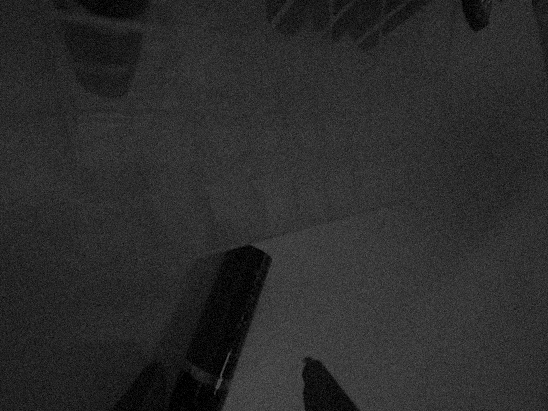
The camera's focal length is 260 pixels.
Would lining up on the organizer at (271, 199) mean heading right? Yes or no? Yes
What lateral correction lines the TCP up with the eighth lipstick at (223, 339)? Left by 0.5 centimeters
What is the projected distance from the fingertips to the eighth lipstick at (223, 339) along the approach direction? 0.8 centimeters
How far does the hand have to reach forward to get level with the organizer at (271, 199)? 5.7 centimeters
